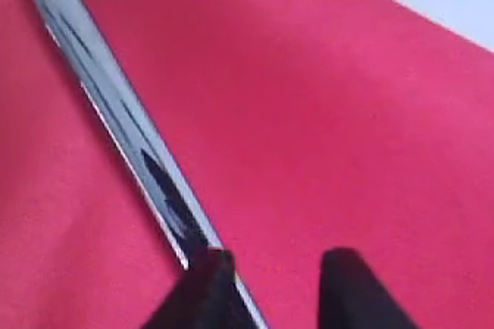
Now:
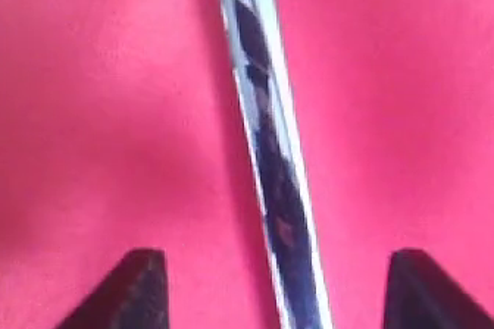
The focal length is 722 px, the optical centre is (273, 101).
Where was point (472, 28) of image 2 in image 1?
[358, 81]
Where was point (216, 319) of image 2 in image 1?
out of view
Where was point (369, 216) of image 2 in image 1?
[285, 238]
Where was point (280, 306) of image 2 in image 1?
hidden
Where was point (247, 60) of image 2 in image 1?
moved
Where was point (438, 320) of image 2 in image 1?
on the gripper
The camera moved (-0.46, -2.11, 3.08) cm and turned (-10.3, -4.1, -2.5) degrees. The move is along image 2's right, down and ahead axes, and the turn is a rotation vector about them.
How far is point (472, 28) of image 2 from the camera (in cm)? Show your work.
Same point in image 1: (358, 81)
Lens distortion: small
Corrected for the turn = (358, 81) rotated by (10.3, 4.1, 2.5) degrees = (417, -47)
Disparity in y = -47 − 28 = -75 px
Pixels from centre = -47 − 101 = -148 px
Depth = (focal length × move down − pixels from centre × move ahead) ÷ disparity = (722 × (-2.11) − (-148) × 3.08) ÷ (-75) = (-1523.42 − (-455.84)) ÷ (-75) = -1067.58 ÷ (-75) = 14.2 cm
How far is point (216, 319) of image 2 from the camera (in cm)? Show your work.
Same point in image 1: out of view, so can't triangulate
Estimated depth ≈ 14.3 cm
